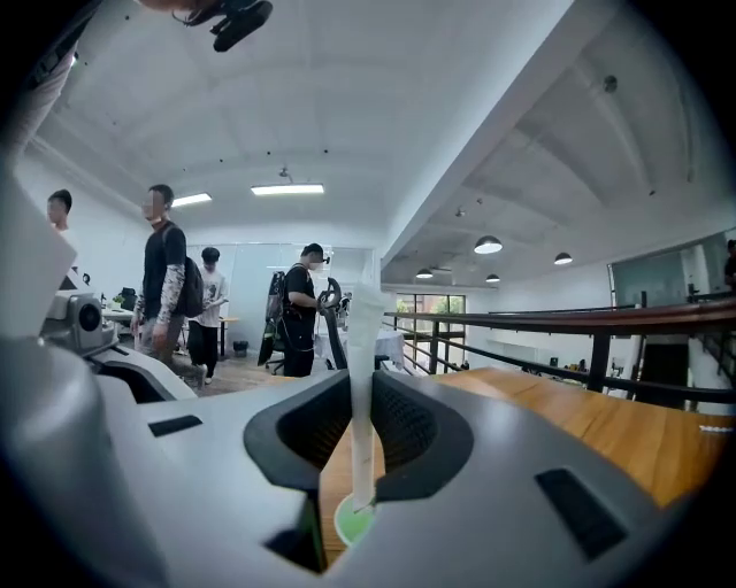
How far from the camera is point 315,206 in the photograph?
361.9 cm

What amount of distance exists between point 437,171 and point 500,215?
392.5cm

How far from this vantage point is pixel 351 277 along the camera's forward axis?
391.8 centimetres

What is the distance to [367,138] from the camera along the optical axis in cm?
233.5

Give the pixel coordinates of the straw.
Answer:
(365,309)

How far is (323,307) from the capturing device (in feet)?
2.94

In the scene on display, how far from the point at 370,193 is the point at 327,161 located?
120.9 centimetres

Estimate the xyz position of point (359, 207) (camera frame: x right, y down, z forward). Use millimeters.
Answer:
(-189, -1895, 3732)

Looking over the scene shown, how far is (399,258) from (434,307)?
8.513 ft

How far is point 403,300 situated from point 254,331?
16.953 feet

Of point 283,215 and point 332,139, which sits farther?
point 283,215

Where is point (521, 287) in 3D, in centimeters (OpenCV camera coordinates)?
(586.3, -10.6, 537.3)

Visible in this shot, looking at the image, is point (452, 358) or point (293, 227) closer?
point (293, 227)

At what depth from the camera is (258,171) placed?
271.5 cm

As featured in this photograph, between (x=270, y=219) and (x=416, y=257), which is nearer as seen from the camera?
(x=270, y=219)

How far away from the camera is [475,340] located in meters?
7.04

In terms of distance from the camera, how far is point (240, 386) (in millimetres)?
1865

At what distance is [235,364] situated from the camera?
253.9cm
